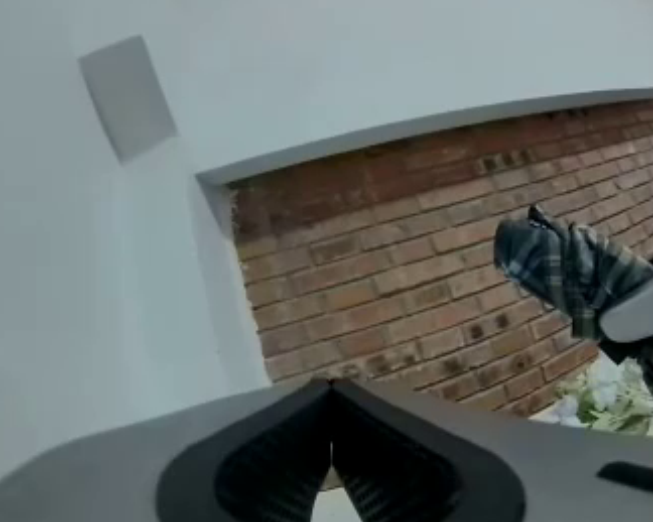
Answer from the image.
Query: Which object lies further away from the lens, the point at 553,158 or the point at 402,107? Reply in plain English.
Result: The farther one is the point at 553,158.
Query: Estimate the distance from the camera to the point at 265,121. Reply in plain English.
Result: It's about 62.2 cm away.
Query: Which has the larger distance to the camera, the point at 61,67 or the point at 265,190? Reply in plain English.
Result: Looks like the point at 265,190.
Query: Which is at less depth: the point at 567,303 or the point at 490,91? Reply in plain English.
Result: the point at 567,303
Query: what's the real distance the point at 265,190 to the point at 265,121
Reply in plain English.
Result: I'd say 19.2 cm.
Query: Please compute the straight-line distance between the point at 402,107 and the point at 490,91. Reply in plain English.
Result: About 25.7 cm apart.
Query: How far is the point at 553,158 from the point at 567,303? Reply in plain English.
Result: Approximately 87.5 cm.
